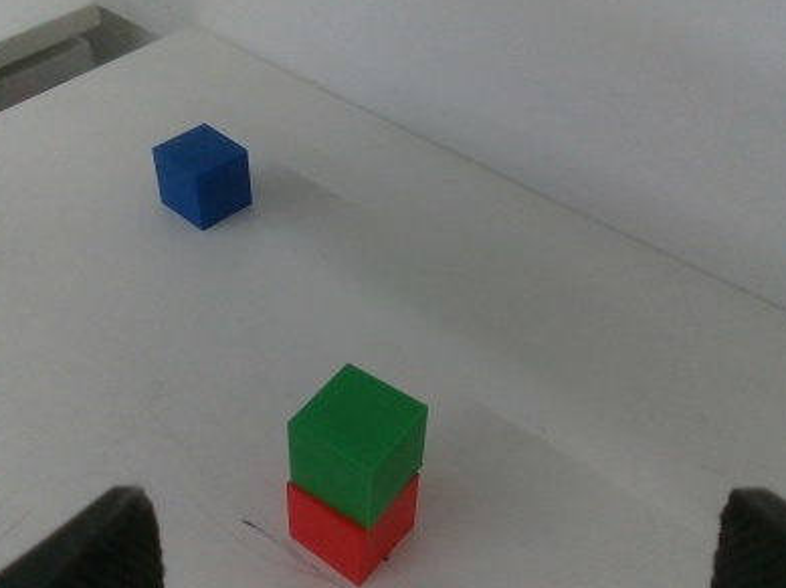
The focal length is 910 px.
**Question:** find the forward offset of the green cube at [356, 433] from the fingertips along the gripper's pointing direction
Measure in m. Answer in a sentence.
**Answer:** To be level with the green cube at [356, 433], the gripper must still advance 0.283 meters.

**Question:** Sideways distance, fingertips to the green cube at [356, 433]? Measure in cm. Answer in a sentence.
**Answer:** The left-right offset of the green cube at [356, 433] with respect to the end effector is 2.6 centimeters left.

